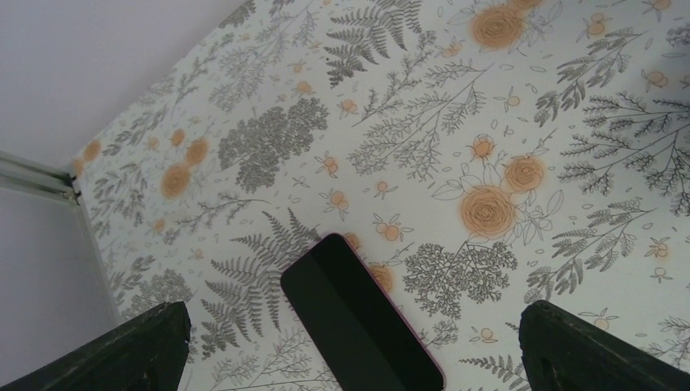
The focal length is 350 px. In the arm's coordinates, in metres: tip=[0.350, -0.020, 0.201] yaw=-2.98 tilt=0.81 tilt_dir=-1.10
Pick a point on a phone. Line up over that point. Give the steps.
Phone: at (369, 346)
Spot straight below the gripper: (433, 315)
Offset right in the image ≈ -0.049 m
Offset up in the image ≈ -0.022 m
Image right, in the arm's axes = (cos(yaw), sin(yaw)) = (cos(-2.98), sin(-2.98)) = (-0.987, -0.161)
Image up, in the arm's axes = (-sin(yaw), cos(yaw)) = (0.161, -0.987)
Move = offset right × image right + offset up × image up = -0.049 × (-0.987, -0.161) + (-0.022) × (0.161, -0.987) = (0.045, 0.030) m
Target = tip + move = (0.350, -0.020) + (0.045, 0.030) = (0.395, 0.010) m
Length of the move = √(0.045² + 0.030²) = 0.054 m
Already lined up (within 0.02 m)? 0.054 ≥ 0.02, so no
